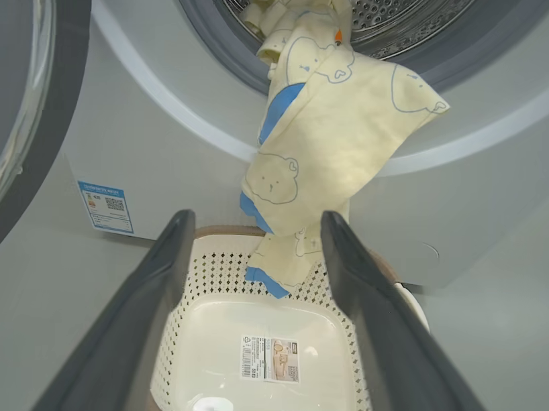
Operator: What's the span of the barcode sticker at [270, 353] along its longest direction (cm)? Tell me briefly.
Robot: A ruler laid along the barcode sticker at [270, 353] would read about 8.0 cm.
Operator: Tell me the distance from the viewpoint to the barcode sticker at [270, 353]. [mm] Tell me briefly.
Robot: Seen from the camera, the barcode sticker at [270, 353] lies at a depth of 448 mm.
